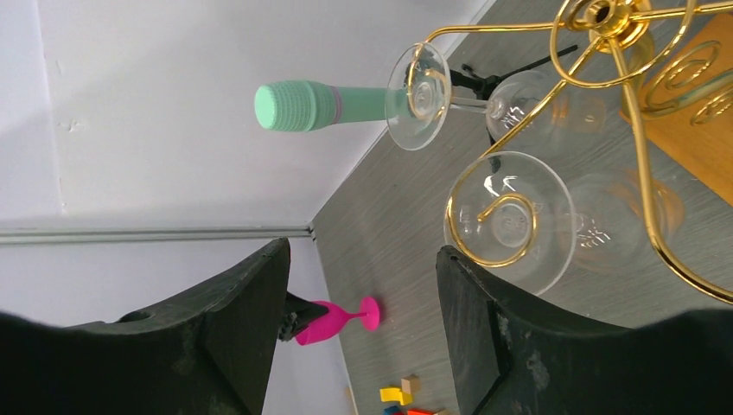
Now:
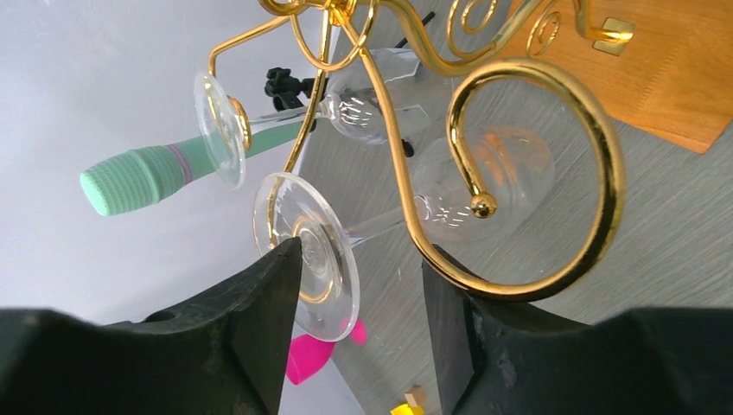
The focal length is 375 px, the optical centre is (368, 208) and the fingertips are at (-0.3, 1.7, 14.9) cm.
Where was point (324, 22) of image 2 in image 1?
[590, 45]
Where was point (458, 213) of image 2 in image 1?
[597, 238]
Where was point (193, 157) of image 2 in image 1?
[347, 104]
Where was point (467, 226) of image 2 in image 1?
[599, 251]
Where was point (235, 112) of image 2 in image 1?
[446, 86]
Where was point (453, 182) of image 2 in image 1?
[604, 212]
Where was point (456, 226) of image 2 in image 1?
[590, 248]
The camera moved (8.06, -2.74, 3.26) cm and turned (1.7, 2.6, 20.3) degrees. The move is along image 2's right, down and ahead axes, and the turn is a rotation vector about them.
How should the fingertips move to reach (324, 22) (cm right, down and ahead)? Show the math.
In image 1: (590, 45)
Lens distortion: small
Without the rotation = (590, 45) rotated by (-1.7, -2.6, -20.3) degrees = (500, 0)
Shift in x = 500 - 324 = 176 px
Pixels from centre = 500 - 368 = 132 px
Depth = (focal length * move right - pixels from centre * move ahead) / shift = (375 * 8.06 - 132 * 3.26) / 176 = (3022.5 - 430.32) / 176 = 2592.18 / 176 = 14.7 cm
Right of the camera = (x - centre x) * depth / focal length = (324 - 368) * 14.7 / 375 = -1.7 cm
Down from the camera = (y - centre y) * depth / focal length = (22 - 208) * 14.7 / 375 = -7.3 cm
From the fingertips = (right, down, depth) - fingertips = (-1.7, -7.3, 14.7) - (-0.3, 1.7, 14.9) = (-1.4, -9.0, -0.2) cm
Is that point where the fingertips would close? no
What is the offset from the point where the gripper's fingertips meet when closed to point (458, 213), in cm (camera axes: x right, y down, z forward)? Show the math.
In image 1: (597, 238)
Lens distortion: small
Without the rotation = (597, 238) rotated by (-1.7, -2.6, -20.3) degrees = (573, 172)
Shift in x = 573 - 458 = 115 px
Pixels from centre = 573 - 368 = 205 px
Depth = (focal length * move right - pixels from centre * move ahead) / shift = (375 * 8.06 - 205 * 3.26) / 115 = (3022.5 - 668.3) / 115 = 2354.2 / 115 = 20.5 cm
Right of the camera = (x - centre x) * depth / focal length = (458 - 368) * 20.5 / 375 = 4.9 cm
Down from the camera = (y - centre y) * depth / focal length = (213 - 208) * 20.5 / 375 = 0.3 cm
From the fingertips = (right, down, depth) - fingertips = (4.9, 0.3, 20.5) - (-0.3, 1.7, 14.9) = (5.2, -1.4, 5.6) cm
Is that point where the fingertips would close? no
